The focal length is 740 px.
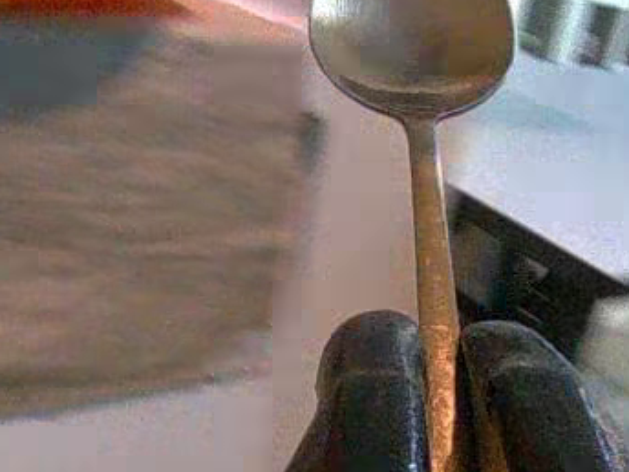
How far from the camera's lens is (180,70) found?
13.03 inches

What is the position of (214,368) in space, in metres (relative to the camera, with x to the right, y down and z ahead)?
(-0.055, 0.074, 0.418)

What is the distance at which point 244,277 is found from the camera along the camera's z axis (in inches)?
15.55

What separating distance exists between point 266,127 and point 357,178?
6.4cm

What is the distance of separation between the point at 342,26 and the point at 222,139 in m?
0.213

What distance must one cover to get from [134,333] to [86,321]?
0.026 meters

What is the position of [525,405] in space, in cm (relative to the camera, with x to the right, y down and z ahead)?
(2.1, 1.6, 7.0)

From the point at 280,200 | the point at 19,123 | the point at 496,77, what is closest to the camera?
the point at 496,77

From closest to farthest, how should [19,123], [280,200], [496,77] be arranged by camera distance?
[496,77], [19,123], [280,200]

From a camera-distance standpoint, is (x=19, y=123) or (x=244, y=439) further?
(x=244, y=439)

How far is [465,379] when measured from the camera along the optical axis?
0.084 m

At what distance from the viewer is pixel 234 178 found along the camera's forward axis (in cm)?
36.5

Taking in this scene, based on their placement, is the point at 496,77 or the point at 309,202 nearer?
the point at 496,77

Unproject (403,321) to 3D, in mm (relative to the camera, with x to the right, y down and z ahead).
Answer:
(11, 11, 94)

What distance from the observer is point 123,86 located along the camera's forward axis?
32.1cm

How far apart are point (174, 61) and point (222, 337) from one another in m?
0.153

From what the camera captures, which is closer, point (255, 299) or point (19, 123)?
point (19, 123)

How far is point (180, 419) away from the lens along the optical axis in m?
0.427

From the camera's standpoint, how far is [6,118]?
306mm

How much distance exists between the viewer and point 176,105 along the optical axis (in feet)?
1.102

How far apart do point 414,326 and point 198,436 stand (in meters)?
0.368

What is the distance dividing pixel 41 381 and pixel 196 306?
0.082 meters

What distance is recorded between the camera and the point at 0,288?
0.337 metres
